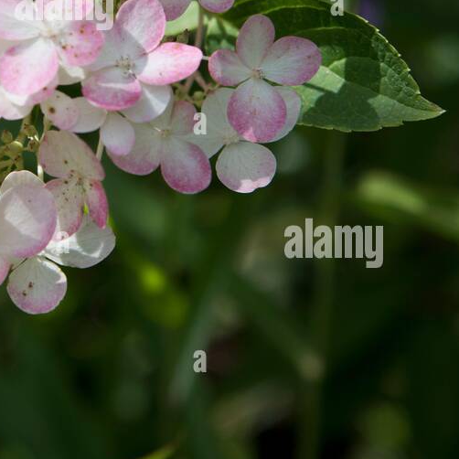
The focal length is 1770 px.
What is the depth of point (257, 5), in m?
0.41
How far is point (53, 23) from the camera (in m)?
0.37
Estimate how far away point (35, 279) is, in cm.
39.5
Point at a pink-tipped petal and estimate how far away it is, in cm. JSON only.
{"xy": [23, 217], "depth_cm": 38.2}
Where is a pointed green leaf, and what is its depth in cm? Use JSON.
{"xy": [346, 64], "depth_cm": 39.9}
